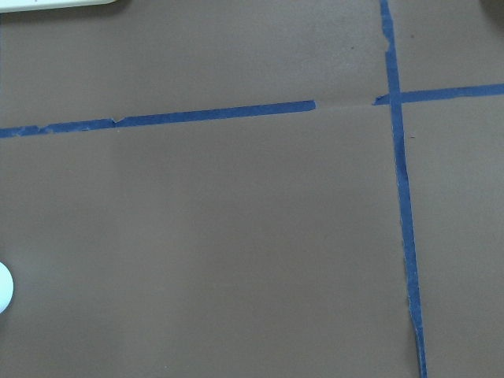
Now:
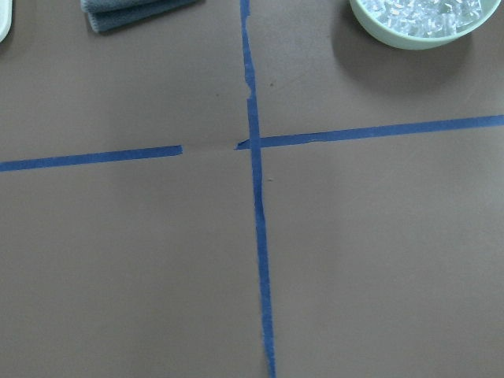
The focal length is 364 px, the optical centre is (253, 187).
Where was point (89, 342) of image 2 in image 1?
[218, 306]
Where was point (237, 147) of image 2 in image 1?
[375, 102]
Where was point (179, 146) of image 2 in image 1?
[312, 101]
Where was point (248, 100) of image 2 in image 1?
[386, 53]
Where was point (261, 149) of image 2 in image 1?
[402, 104]
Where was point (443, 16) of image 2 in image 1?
out of view
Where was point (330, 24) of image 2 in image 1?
out of view
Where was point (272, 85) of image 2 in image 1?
[413, 36]
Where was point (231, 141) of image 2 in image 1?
[368, 96]
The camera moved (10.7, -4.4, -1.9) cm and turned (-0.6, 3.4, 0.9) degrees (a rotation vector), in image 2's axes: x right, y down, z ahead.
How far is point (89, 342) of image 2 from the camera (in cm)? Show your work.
Same point in image 1: (218, 306)
Lens distortion: small
Without the rotation = (218, 306) rotated by (0.6, -3.4, -0.9) degrees = (198, 303)
Parallax in x = 198 - 89 = 109 px
Pixels from centre = 198 - 253 = -55 px
Depth = (focal length × move right - pixels from centre × move ahead) / parallax = (364 × 10.7 - (-55) × (-1.9)) / 109 = (3894.8 - 104.5) / 109 = 3790.3 / 109 = 34.8 cm
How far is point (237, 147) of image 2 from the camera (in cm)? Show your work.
Same point in image 1: (375, 102)
Lens distortion: small
Without the rotation = (375, 102) rotated by (0.6, -3.4, -0.9) degrees = (350, 98)
Parallax in x = 350 - 237 = 113 px
Pixels from centre = 350 - 253 = 97 px
Depth = (focal length × move right - pixels from centre × move ahead) / parallax = (364 × 10.7 - 97 × (-1.9)) / 113 = (3894.8 - (-184.3)) / 113 = 4079.1 / 113 = 36.1 cm
